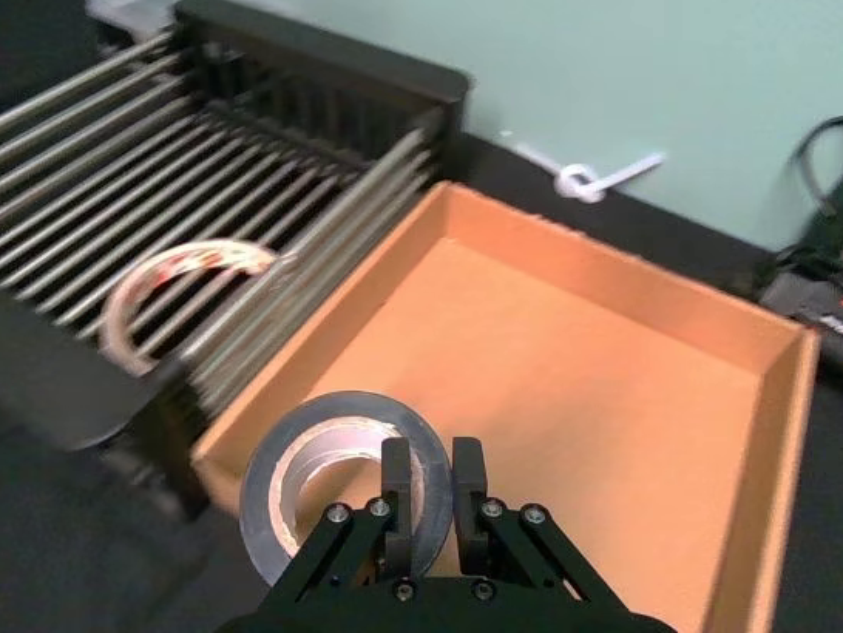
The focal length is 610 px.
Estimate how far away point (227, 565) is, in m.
0.239
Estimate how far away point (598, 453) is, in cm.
27.4
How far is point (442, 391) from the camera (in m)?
0.295
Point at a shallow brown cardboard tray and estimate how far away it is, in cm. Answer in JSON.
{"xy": [633, 400], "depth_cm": 29.3}
